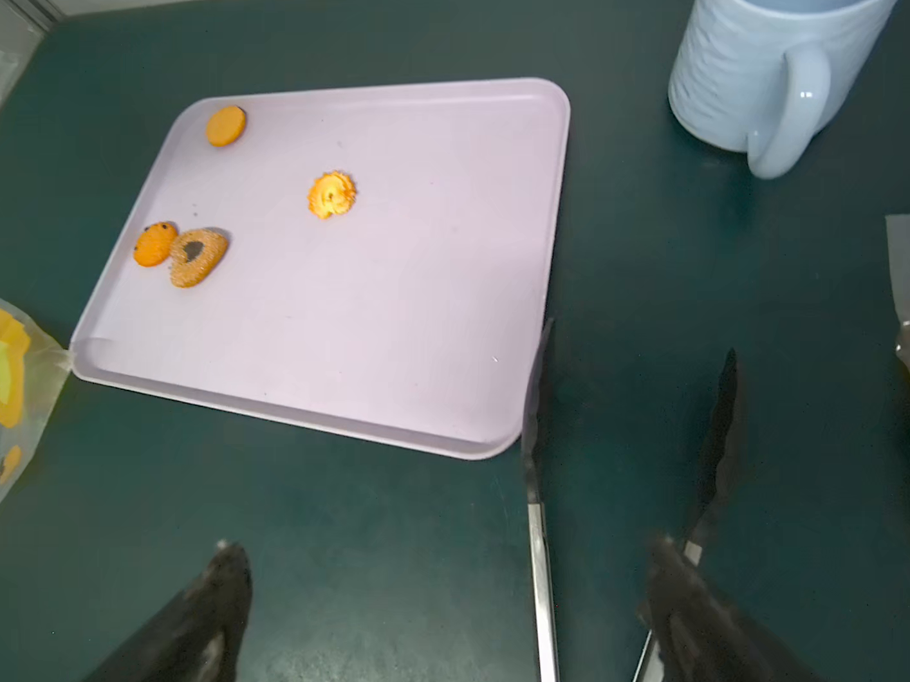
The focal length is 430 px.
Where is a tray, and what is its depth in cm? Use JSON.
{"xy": [358, 323], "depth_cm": 30.8}
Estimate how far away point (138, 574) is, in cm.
28.5
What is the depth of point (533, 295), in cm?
28.2
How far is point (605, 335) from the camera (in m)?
0.263
